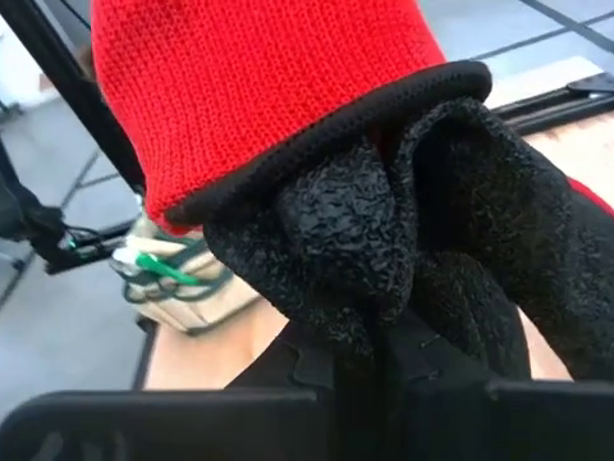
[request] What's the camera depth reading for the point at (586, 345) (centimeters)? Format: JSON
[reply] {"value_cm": 9.6}
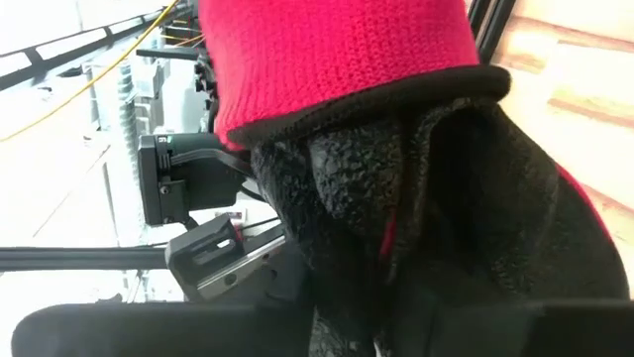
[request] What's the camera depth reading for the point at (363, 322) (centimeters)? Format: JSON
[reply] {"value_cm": 8.3}
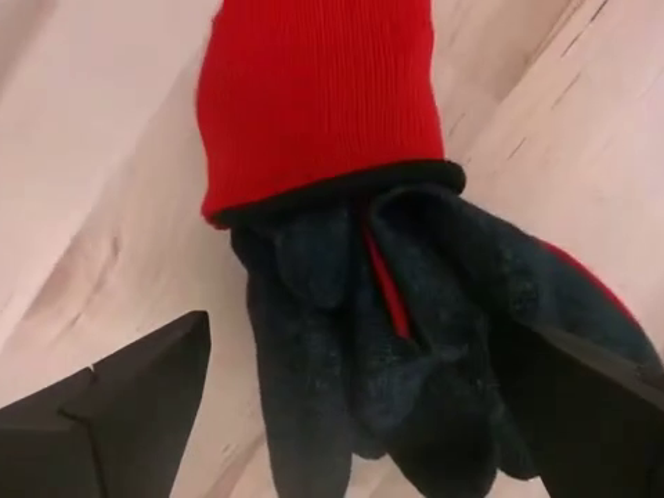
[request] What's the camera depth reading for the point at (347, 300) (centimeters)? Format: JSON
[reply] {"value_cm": 11.1}
